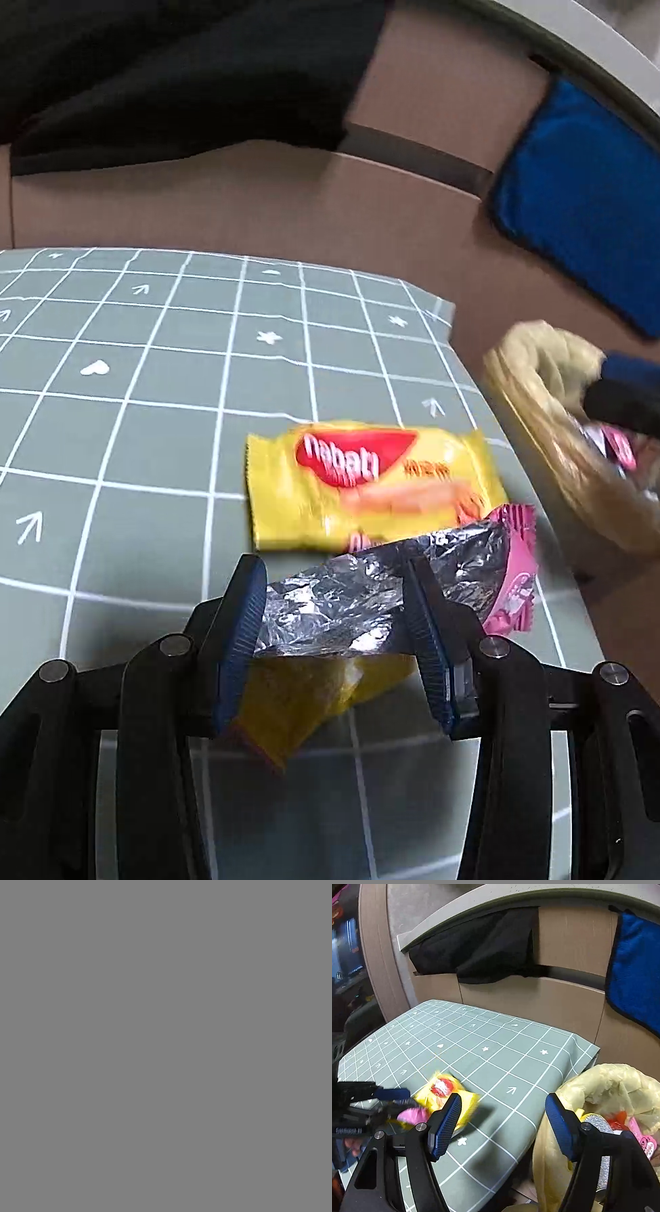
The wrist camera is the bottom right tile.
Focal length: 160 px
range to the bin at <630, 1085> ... 16.5 cm
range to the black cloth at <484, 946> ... 30.7 cm
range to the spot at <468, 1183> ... 11.7 cm
